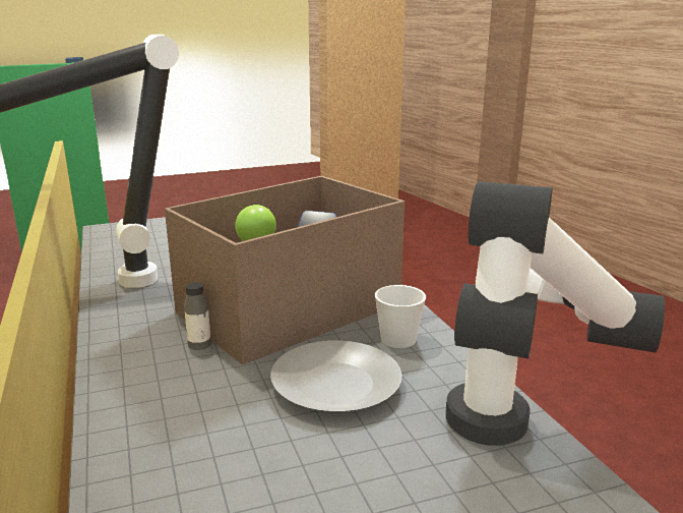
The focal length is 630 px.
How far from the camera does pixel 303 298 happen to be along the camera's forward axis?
1127 mm

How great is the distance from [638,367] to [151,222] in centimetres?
199.7

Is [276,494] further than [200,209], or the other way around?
[200,209]

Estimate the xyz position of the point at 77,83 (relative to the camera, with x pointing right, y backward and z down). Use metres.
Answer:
(-0.518, -1.213, -0.338)

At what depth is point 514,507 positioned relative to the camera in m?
0.78

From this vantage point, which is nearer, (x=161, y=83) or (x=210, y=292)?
(x=210, y=292)

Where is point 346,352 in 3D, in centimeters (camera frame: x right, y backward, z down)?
(0.7, -109.6, 16.6)

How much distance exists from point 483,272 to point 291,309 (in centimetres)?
38.6

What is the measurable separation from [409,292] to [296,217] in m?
0.35

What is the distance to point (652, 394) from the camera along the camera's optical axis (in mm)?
2435

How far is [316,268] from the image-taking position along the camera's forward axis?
1.13 m

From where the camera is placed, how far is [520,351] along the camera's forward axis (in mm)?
839

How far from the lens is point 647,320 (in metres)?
0.96

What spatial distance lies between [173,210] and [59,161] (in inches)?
19.42

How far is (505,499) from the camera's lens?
2.603 ft

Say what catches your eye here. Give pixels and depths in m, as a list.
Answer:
- cup (399, 318): 1.105 m
- plate (335, 376): 1.043 m
- bottle (196, 318): 1.102 m

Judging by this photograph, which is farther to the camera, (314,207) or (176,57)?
(314,207)

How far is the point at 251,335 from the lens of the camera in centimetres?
107.4
